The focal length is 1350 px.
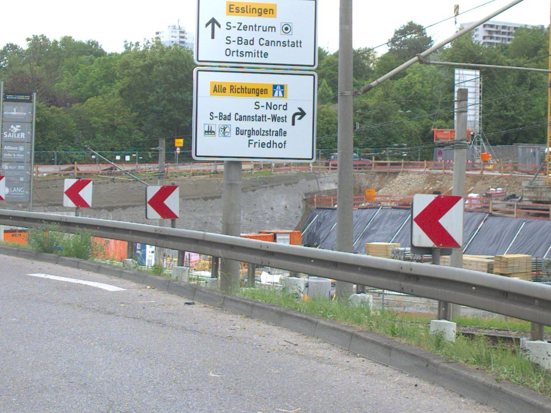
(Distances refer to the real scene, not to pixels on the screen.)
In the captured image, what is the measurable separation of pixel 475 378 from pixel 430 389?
1.77ft

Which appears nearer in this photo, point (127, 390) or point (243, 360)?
point (127, 390)

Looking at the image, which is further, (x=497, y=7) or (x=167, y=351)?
(x=497, y=7)

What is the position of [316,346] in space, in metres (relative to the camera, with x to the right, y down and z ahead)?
(0.37, 1.27, 12.25)

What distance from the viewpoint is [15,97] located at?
28.4 meters

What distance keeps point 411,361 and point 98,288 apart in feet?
26.7

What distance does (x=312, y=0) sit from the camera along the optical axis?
18729 mm

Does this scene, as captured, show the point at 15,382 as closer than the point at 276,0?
Yes

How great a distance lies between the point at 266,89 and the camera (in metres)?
18.6

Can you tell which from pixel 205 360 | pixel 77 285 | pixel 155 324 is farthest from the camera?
pixel 77 285

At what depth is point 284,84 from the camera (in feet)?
61.2

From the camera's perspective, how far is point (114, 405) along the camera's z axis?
9.11 meters

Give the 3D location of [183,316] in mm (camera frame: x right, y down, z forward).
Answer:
(-1022, 1218, 14976)

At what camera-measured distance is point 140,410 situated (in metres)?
8.90

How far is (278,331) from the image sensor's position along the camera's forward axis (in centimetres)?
1354

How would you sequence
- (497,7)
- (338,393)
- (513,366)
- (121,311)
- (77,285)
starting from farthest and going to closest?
(497,7) → (77,285) → (121,311) → (513,366) → (338,393)

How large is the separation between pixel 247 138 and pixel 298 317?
5.36 m

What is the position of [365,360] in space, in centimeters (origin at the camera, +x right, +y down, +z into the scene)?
(76, 129, 1139)

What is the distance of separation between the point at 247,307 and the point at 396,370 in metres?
4.63

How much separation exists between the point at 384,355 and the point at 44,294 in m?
7.26

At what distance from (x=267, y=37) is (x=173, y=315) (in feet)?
16.7

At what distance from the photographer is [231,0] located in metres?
18.4

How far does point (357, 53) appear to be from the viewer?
61.6 feet
